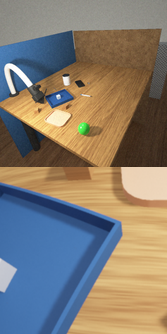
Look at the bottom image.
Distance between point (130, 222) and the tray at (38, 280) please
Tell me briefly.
roughly 11.2 centimetres
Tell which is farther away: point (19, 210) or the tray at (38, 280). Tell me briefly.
Looks like point (19, 210).
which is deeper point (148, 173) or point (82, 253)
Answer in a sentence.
That's point (148, 173).
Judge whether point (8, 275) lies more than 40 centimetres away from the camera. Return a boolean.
False
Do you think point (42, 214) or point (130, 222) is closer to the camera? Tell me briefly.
Point (130, 222), it seems.
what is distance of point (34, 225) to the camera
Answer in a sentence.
It's roughly 21.6 centimetres from the lens.
